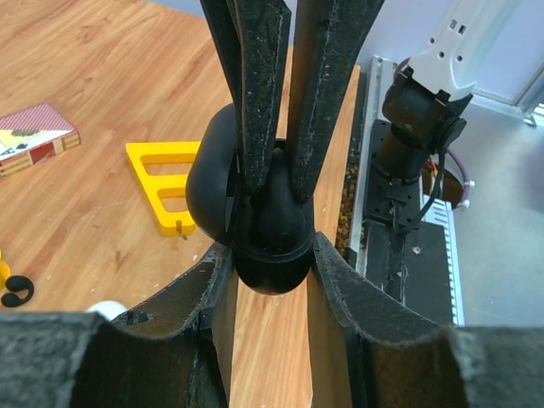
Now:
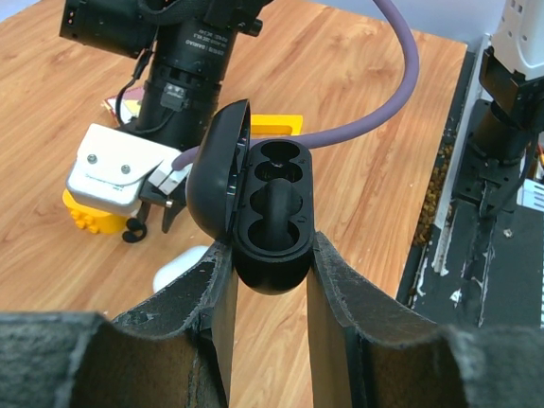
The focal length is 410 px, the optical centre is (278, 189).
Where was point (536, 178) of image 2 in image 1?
[433, 194]
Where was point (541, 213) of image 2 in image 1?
[441, 227]
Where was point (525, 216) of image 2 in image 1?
[429, 231]
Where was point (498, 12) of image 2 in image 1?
[384, 37]
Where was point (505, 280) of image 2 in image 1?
[419, 297]
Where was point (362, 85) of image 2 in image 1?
hidden
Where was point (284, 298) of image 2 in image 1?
hidden
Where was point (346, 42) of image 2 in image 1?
hidden
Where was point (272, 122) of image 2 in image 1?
[175, 150]
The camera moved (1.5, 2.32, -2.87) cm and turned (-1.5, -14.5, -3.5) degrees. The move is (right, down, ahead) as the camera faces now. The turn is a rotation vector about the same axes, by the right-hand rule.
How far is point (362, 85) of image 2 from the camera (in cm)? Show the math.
Match in image 1: hidden, so can't triangulate
Estimated depth ≈ 60.7 cm
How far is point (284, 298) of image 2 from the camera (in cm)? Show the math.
Match in image 1: hidden, so can't triangulate
Estimated depth ≈ 38.7 cm
